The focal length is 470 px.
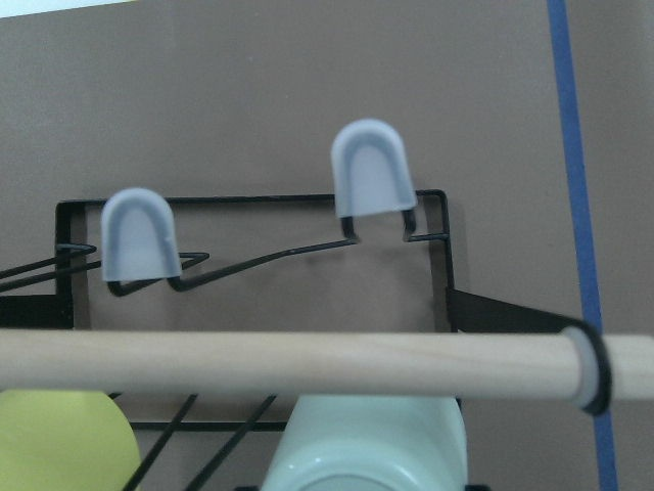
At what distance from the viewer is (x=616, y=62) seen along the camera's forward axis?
27.6 cm

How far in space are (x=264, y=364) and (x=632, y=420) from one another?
259 mm

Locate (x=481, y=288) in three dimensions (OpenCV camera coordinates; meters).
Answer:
(0.090, 0.024, 0.275)

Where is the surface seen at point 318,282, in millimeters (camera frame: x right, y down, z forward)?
(-5, 21, 279)

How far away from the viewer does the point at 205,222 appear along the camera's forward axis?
286mm

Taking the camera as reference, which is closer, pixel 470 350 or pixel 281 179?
pixel 470 350

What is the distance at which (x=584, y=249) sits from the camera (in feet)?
0.90

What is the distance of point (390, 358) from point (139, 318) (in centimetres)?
22.3

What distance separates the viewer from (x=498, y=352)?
101 mm

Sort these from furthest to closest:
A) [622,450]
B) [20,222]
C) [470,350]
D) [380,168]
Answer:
[20,222], [622,450], [380,168], [470,350]

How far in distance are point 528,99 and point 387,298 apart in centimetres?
14.3

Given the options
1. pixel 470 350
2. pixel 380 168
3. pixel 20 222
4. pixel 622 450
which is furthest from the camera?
pixel 20 222

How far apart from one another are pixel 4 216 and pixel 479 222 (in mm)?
290

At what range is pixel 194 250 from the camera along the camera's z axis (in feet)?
0.93

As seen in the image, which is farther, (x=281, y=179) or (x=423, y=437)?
(x=281, y=179)

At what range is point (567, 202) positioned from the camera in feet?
0.90

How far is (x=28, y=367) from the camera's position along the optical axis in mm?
105

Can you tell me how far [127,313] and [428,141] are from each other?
0.21 meters

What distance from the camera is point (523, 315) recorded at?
14.1 centimetres

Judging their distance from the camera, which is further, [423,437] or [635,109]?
[635,109]

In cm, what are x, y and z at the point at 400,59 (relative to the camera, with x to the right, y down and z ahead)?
(4.4, -11.2, 28.4)

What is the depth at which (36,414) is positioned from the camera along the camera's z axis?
17.5cm

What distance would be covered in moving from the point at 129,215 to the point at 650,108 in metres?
0.29
